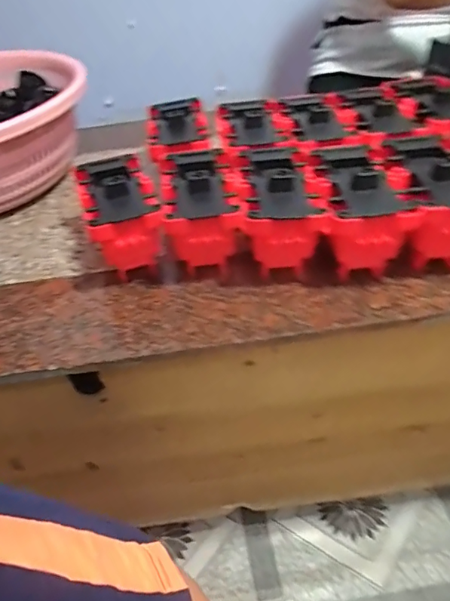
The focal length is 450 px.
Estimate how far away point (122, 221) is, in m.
0.478
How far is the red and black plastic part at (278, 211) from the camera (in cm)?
49.7
